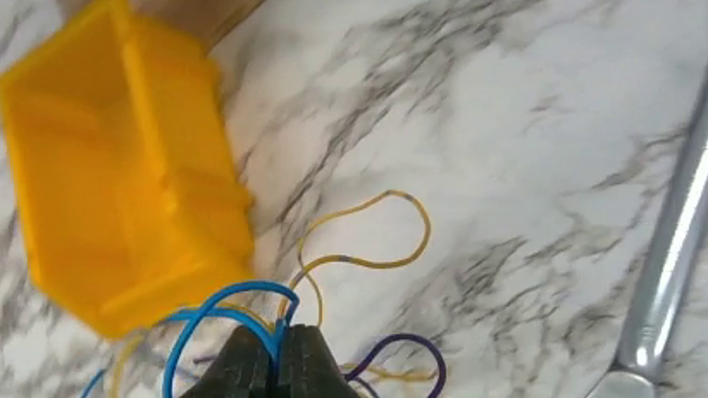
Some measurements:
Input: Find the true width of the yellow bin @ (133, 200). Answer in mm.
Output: 131
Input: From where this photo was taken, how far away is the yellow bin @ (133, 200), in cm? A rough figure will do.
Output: 47
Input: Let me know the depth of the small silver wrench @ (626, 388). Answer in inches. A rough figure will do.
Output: 11
